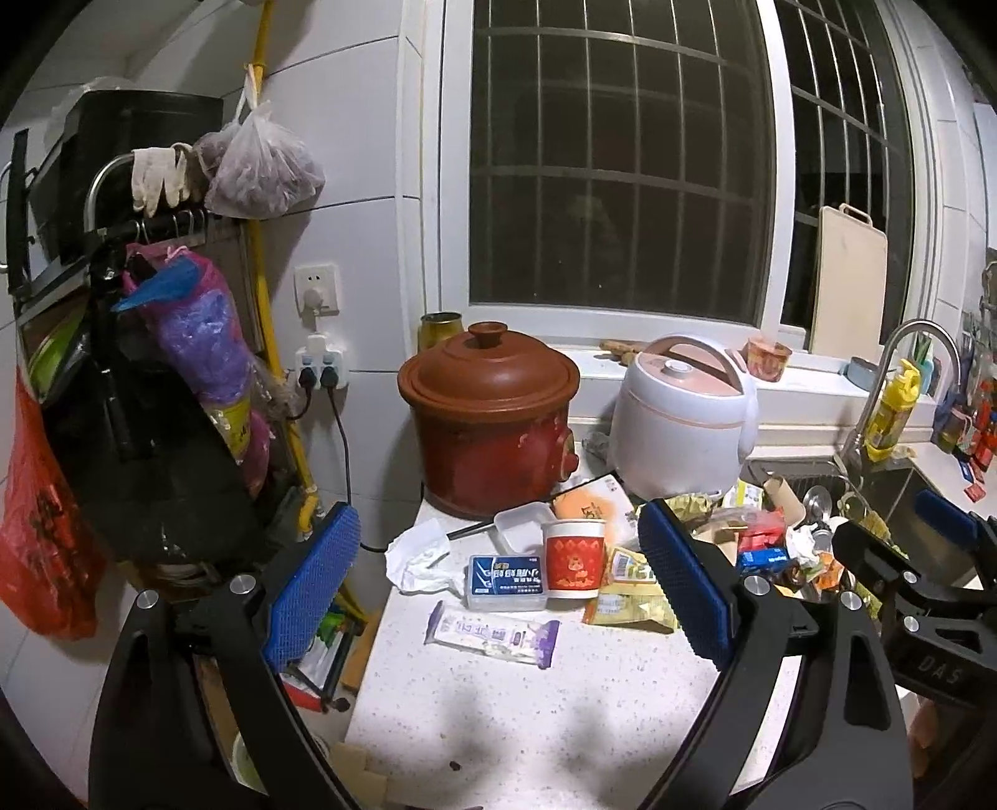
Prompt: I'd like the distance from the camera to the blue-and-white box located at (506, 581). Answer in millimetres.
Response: 378 mm

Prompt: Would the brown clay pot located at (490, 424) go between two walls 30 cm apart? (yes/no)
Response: yes

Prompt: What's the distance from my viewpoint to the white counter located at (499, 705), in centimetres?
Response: 27.5 cm

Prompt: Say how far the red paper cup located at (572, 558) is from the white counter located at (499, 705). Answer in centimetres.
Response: 16.6 cm

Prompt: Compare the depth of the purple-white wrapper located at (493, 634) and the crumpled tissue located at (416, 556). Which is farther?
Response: the crumpled tissue

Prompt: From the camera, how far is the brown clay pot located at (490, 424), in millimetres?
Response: 419 mm

